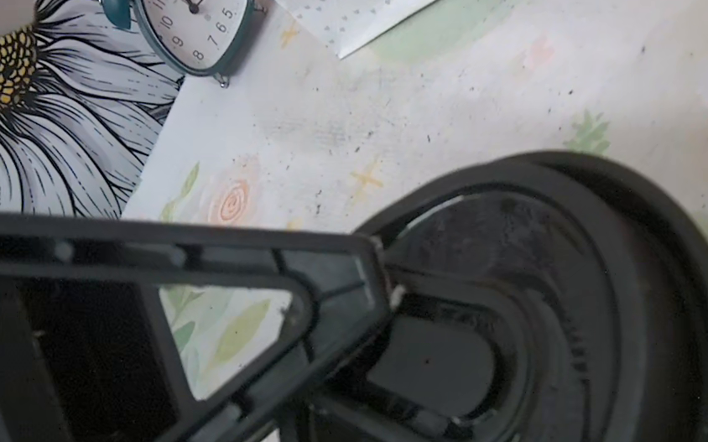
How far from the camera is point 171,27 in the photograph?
49.7cm

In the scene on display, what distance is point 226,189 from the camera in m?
0.453

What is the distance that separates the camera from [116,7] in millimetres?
489

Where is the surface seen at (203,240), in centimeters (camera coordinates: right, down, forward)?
(-2.2, 0.4, 9.9)

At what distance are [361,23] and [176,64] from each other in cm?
16.8

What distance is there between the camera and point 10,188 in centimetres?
58.4

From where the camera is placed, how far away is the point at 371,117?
358 mm

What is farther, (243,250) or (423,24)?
(423,24)

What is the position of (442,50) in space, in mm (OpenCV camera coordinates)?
(54, -89, 334)

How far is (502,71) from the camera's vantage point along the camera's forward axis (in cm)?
29.0

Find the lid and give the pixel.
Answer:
[522,424]

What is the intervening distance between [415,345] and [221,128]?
16.91 inches

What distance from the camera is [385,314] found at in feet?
0.317

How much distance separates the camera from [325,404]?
99mm

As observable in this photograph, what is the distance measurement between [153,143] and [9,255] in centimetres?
55.2

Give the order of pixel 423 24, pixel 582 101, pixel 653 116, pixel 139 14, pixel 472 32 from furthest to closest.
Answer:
pixel 139 14 > pixel 423 24 > pixel 472 32 > pixel 582 101 > pixel 653 116

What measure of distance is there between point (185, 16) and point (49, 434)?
438 mm

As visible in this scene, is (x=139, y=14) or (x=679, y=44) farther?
(x=139, y=14)
